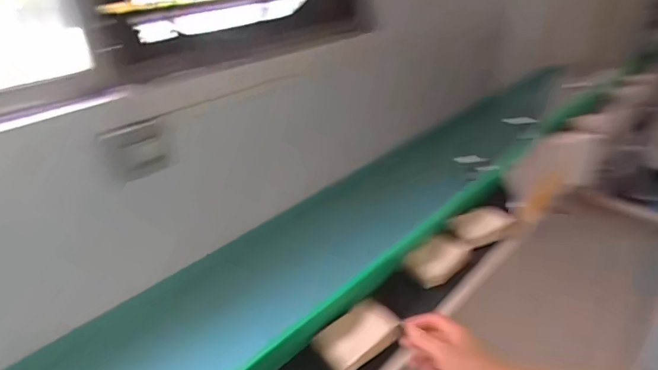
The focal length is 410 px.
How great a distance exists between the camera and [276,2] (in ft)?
5.63

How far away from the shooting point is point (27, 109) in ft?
4.02

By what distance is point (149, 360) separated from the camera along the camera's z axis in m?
1.04

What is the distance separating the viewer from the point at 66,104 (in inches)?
49.15

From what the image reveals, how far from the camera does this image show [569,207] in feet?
3.12

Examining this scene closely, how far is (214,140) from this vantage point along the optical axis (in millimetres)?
1535

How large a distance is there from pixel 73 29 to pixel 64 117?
16.56 inches

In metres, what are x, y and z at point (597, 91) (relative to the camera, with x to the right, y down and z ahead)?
(1.152, -0.404, 1.744)

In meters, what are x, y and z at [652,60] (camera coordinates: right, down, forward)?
(1.546, -0.594, 1.941)

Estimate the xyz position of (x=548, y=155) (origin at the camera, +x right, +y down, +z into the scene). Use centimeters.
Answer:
(61.5, -8.2, 113.7)

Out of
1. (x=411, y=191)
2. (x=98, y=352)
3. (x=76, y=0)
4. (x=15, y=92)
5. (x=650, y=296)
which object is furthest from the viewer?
(x=411, y=191)

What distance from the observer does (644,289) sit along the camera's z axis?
0.81 metres

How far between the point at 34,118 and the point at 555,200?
148.5 centimetres

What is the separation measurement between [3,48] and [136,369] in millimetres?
1404

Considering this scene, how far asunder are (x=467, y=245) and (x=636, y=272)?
342 mm

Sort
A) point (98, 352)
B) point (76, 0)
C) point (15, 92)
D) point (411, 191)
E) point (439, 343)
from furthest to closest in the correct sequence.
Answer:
point (411, 191)
point (76, 0)
point (15, 92)
point (98, 352)
point (439, 343)

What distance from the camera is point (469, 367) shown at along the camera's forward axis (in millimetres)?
470

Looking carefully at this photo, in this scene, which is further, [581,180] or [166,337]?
[581,180]

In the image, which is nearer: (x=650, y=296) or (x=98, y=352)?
(x=650, y=296)

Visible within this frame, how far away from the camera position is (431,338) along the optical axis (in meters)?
0.52

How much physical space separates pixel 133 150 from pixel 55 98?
0.877ft

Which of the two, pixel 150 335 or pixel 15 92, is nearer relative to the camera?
pixel 150 335

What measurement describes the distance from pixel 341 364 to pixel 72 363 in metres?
0.80
